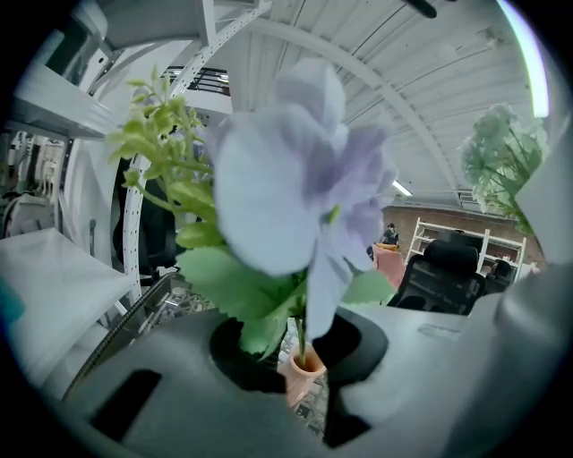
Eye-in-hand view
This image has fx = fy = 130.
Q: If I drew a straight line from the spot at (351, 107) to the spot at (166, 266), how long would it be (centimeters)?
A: 286.2 centimeters
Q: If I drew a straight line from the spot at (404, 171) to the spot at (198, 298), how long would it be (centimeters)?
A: 404.8 centimeters
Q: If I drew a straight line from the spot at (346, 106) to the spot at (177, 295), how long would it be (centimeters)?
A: 274.2 centimeters
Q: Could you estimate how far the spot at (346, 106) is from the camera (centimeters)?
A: 159.8 centimeters
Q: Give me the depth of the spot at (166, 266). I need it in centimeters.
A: 60.7 centimeters
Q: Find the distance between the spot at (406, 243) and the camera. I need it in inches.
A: 132.0 inches
